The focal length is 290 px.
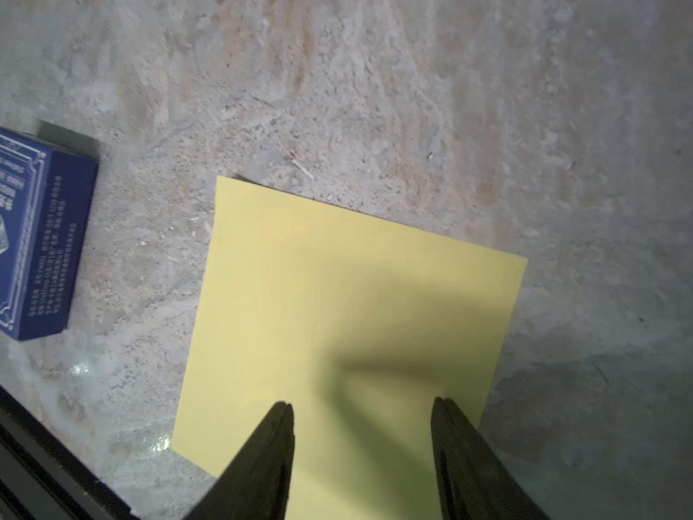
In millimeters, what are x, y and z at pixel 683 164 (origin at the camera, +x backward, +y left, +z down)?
(-77, -95, -25)

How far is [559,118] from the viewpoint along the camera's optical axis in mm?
87

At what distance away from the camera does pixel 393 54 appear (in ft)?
0.336

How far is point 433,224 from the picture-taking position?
0.324 feet

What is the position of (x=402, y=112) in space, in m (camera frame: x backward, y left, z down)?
(-0.102, -0.020, -0.049)

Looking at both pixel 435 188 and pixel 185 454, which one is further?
pixel 185 454

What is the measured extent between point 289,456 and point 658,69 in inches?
6.08

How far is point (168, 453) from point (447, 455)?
0.413ft

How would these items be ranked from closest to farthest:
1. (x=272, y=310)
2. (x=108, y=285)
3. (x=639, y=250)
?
(x=639, y=250) < (x=272, y=310) < (x=108, y=285)

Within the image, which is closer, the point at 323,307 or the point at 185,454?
the point at 323,307

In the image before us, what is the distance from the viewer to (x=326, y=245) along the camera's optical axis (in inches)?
4.37

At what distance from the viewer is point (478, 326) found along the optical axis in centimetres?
9.5

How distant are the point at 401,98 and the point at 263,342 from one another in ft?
0.333

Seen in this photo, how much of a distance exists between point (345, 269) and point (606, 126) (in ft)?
0.297

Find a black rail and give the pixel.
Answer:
[2, 404]

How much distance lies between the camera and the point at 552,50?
87 millimetres

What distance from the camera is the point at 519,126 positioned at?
9.0 cm

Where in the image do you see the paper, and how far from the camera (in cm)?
(339,292), 11.0 cm

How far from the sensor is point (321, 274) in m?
0.112
